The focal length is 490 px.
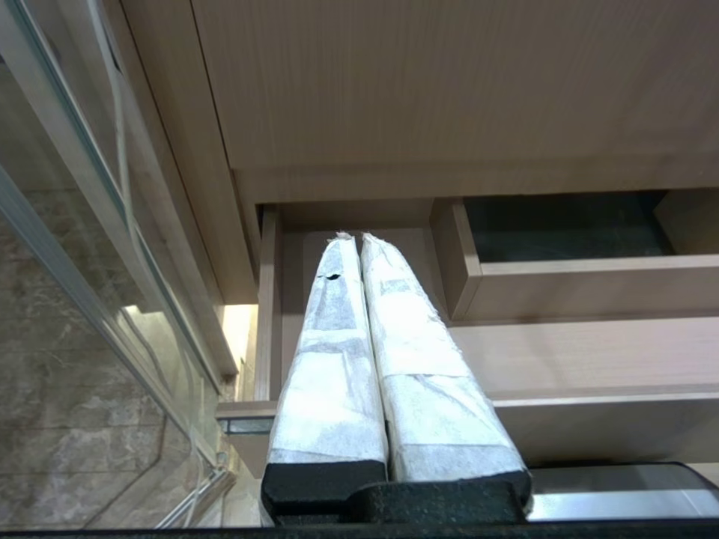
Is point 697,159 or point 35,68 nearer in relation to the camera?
point 35,68

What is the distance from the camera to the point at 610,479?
62.7 cm

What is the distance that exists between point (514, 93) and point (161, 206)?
1.290ft

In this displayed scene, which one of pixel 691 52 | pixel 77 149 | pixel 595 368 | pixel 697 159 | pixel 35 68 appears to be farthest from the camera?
pixel 595 368

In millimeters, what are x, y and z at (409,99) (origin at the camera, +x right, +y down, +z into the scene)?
(48, -173, 508)

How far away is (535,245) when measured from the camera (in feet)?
2.895

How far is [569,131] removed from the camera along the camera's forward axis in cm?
56.5

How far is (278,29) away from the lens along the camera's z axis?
0.431 meters

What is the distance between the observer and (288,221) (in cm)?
81.4

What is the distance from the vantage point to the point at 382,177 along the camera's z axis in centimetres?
59.8

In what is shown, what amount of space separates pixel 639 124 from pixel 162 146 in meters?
0.520

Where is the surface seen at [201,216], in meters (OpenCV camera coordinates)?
(-0.208, -0.067, 0.614)

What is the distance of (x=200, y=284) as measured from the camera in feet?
2.125

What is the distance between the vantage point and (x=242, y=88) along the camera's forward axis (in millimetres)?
474

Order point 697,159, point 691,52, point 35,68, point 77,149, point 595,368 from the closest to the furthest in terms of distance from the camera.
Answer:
point 35,68, point 77,149, point 691,52, point 697,159, point 595,368

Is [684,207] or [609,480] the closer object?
[609,480]

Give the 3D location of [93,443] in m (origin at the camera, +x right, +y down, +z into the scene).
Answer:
(-0.465, 0.305, 0.796)

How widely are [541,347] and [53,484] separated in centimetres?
80.1

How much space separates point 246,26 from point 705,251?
2.477ft

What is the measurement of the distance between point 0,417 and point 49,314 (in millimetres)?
225

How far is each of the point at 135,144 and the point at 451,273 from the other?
45.9cm

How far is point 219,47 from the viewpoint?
437 millimetres

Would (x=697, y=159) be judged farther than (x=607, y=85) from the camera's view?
Yes
